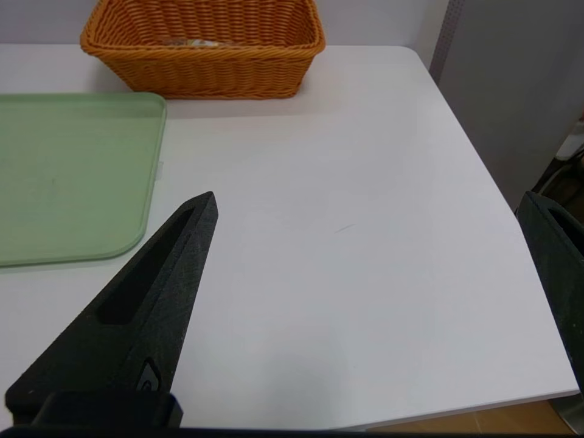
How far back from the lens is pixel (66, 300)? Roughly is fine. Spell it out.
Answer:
thirty-six centimetres
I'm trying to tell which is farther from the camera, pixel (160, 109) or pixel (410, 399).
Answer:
pixel (160, 109)
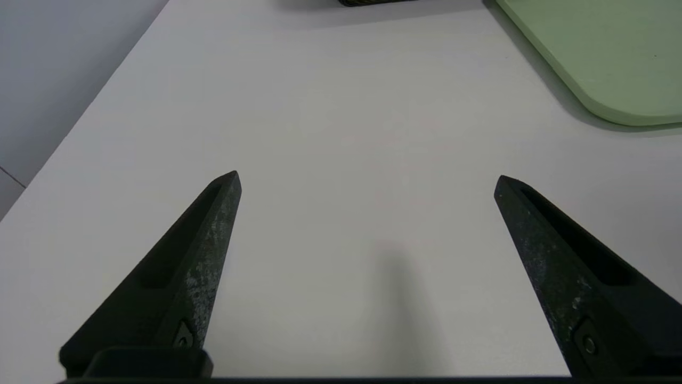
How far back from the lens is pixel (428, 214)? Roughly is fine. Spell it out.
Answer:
twenty-one centimetres
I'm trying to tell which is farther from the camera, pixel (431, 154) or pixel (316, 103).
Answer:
pixel (316, 103)
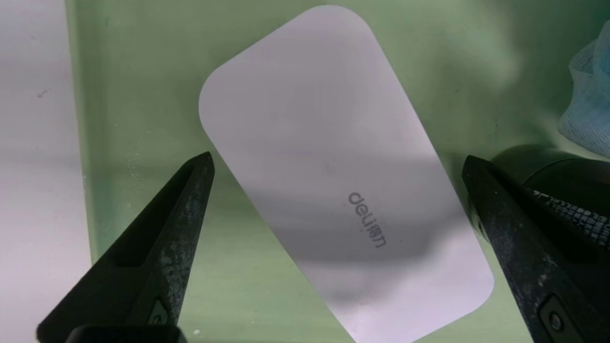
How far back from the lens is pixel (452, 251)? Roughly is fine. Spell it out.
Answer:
twelve centimetres
